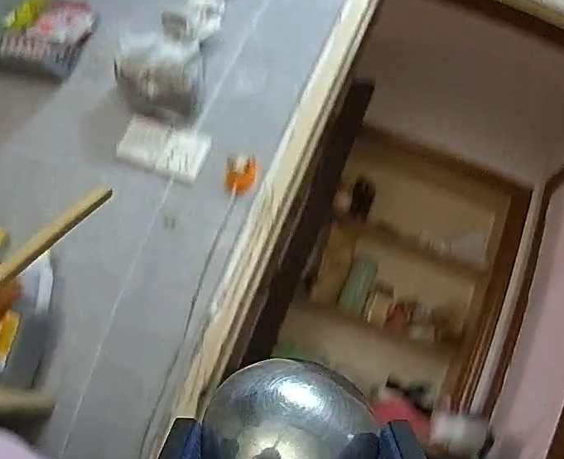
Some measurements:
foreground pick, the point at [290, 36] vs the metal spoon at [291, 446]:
the metal spoon at [291, 446]
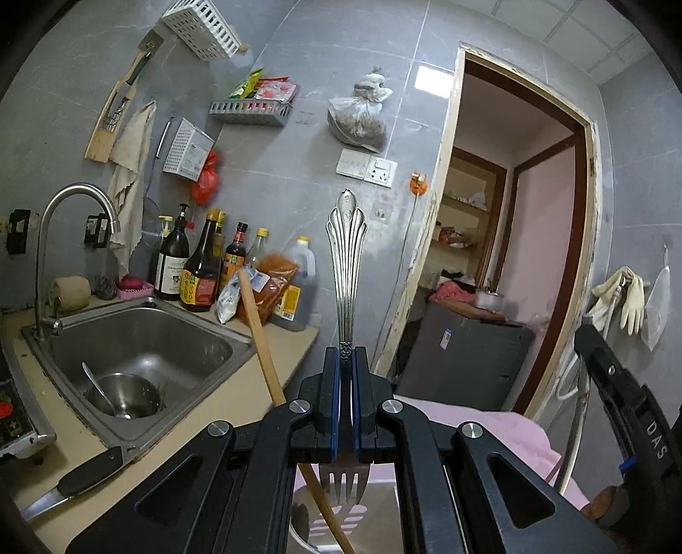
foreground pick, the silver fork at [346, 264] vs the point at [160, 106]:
the silver fork at [346, 264]
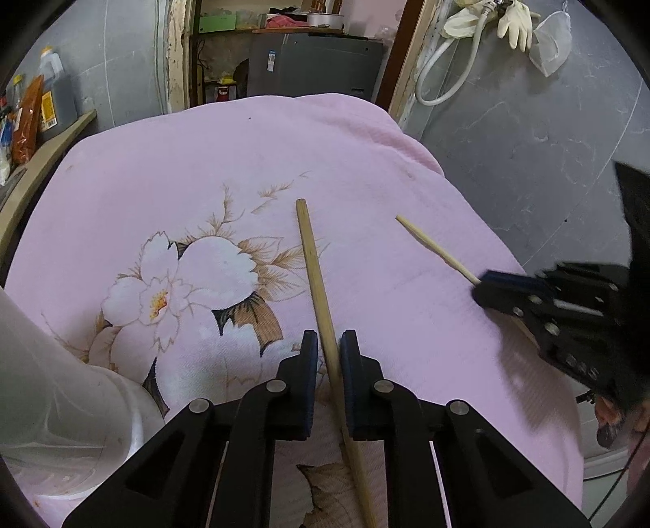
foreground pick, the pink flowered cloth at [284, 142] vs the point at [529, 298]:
the point at [529, 298]
